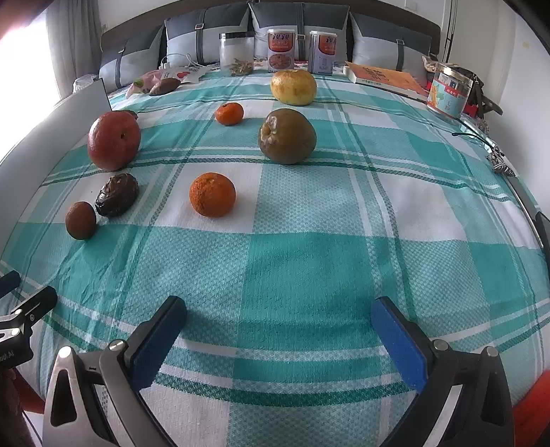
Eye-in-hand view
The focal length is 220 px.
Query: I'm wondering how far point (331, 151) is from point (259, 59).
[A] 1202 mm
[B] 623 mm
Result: A
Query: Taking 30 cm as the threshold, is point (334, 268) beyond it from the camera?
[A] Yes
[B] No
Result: B
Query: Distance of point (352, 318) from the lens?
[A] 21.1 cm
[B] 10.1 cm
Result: B
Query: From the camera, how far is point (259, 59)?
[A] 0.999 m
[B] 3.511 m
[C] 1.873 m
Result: A
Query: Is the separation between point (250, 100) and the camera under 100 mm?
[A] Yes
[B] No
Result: B
